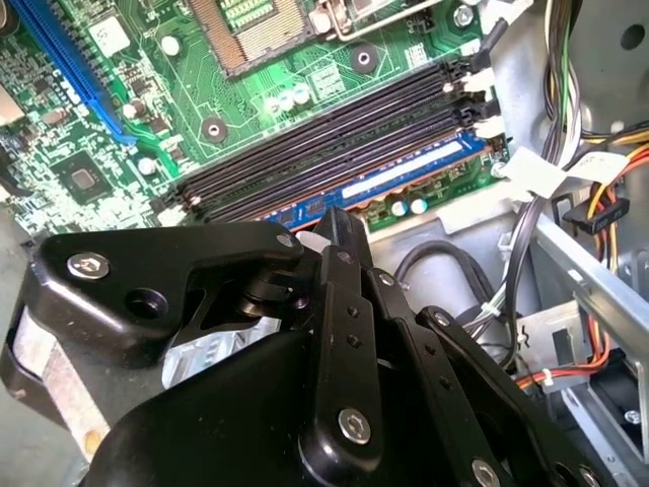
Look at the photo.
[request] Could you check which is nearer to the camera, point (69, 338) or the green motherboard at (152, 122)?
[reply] point (69, 338)
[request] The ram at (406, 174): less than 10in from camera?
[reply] yes
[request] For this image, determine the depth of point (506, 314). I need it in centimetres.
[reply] about 17.9cm
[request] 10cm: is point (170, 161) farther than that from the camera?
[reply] yes
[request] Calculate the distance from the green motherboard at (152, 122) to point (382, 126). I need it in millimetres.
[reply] about 106mm
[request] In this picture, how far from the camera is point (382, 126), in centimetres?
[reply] about 18.7cm
